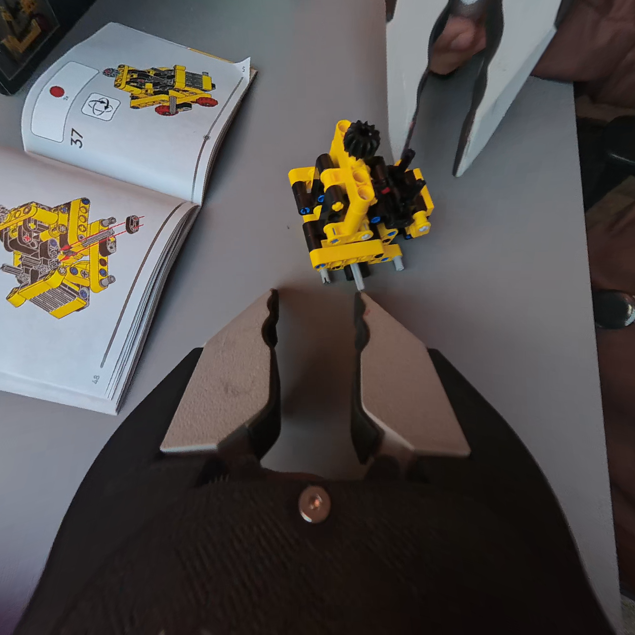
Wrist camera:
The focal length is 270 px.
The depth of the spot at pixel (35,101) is 15 centimeters.
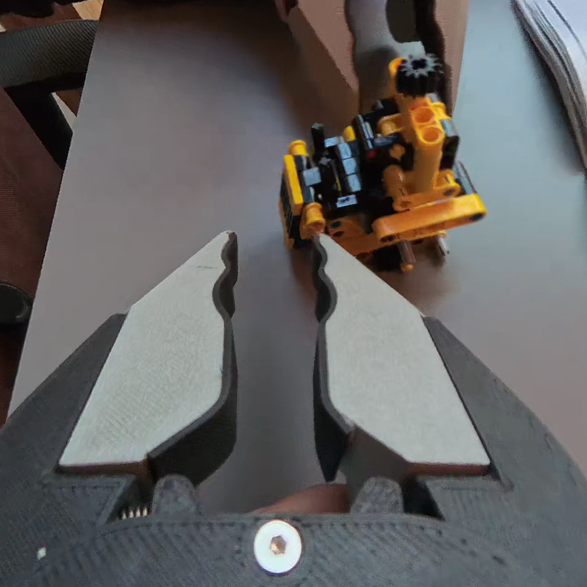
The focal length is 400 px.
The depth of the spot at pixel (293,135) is 21 centimeters.
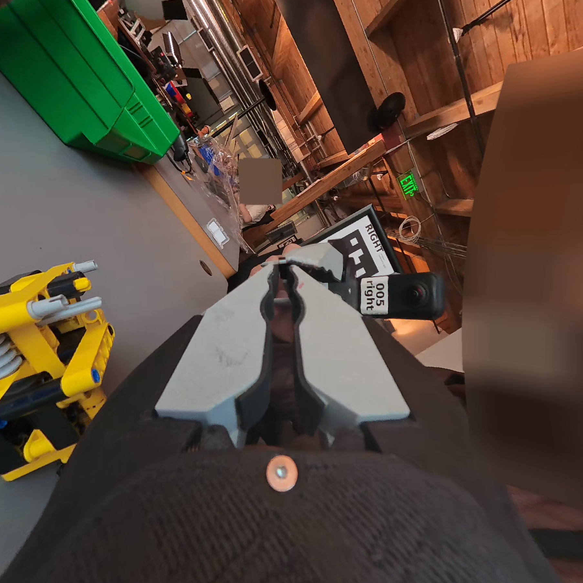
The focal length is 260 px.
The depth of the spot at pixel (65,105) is 27 centimeters.
